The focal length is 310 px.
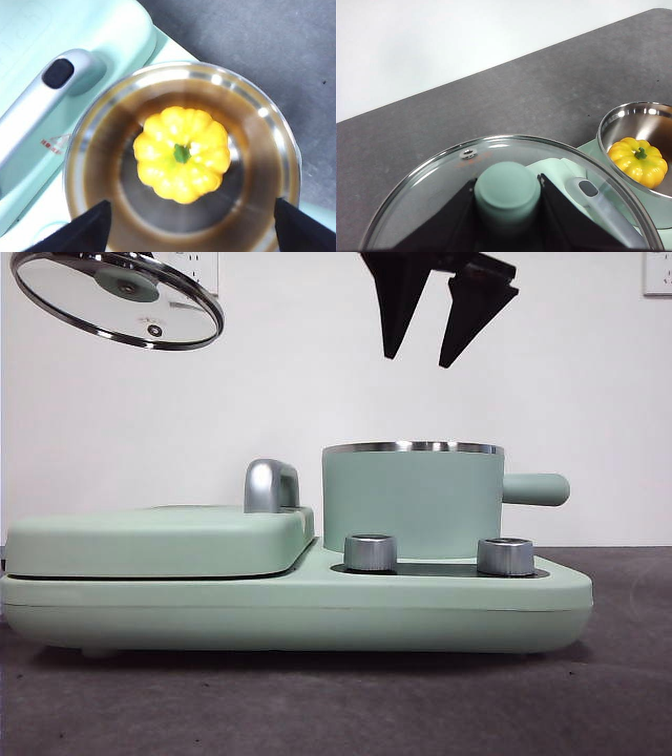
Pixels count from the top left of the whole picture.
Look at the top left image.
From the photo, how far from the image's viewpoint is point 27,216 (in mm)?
282

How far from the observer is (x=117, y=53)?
0.847 feet

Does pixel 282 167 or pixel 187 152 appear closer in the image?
pixel 282 167

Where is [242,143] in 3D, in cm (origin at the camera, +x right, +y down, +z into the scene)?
(5.9, 1.4, 23.6)

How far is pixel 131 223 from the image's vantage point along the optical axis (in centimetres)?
23.3

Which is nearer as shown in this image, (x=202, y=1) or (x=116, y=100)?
(x=116, y=100)

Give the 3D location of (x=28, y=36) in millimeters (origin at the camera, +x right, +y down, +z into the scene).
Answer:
(-111, -72, 259)

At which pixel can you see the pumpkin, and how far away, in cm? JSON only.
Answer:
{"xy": [181, 153], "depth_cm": 23.2}

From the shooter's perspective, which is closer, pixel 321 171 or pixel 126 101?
pixel 126 101

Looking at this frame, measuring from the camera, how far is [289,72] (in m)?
0.34

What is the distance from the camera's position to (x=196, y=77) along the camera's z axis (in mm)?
210

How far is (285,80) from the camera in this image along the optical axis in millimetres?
344

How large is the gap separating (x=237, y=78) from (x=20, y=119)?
149 mm

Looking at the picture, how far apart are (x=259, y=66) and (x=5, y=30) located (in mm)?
250

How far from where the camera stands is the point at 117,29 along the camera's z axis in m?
0.26

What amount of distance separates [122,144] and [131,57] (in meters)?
0.07

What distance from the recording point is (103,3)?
260 millimetres

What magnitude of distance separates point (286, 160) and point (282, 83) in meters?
0.17
